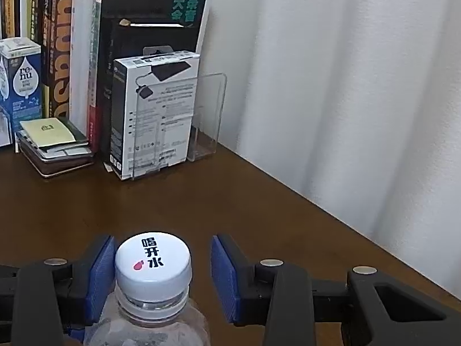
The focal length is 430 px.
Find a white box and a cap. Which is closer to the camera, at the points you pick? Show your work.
White box: at (153, 101), depth ≈ 47.9 cm
Cap: at (153, 261), depth ≈ 14.5 cm
Comparison: 14.5 < 47.9
Closer to the camera: cap
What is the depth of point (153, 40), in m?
0.482
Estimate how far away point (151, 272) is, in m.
0.144
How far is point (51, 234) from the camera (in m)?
0.420
